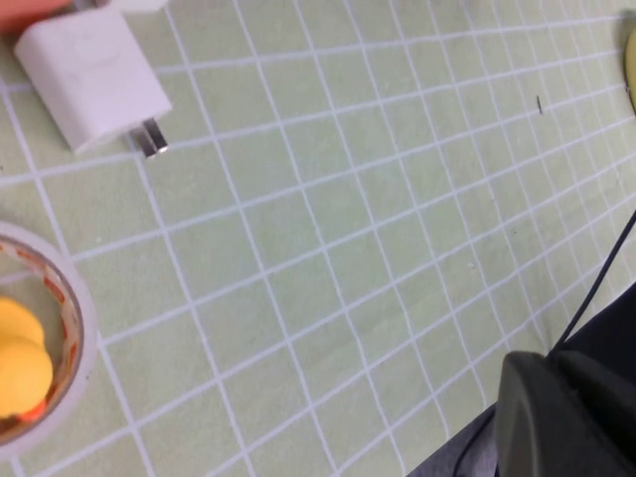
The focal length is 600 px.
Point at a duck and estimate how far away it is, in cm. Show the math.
Position in the image: (25, 360)
Opposite edges: (26, 307), (26, 420)
Size in pixels = 420 - 307 = 113 px
True size ≈ 4.2 cm
Distance from the camera = focal length * true size / size in pixels = 600 * 4.2 / 113 = 22.3 cm
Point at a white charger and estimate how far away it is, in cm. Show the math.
Position in the image: (86, 67)
Opposite edges: (50, 114), (146, 61)
Size in pixels = sqrt((146 - 50)^2 + (114 - 61)^2) = 110 px
True size ≈ 4.9 cm
Distance from the camera = focal length * true size / size in pixels = 600 * 4.9 / 110 = 26.7 cm
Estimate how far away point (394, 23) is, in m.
0.445
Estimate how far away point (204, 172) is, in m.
0.318
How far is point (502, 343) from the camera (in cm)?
45.4
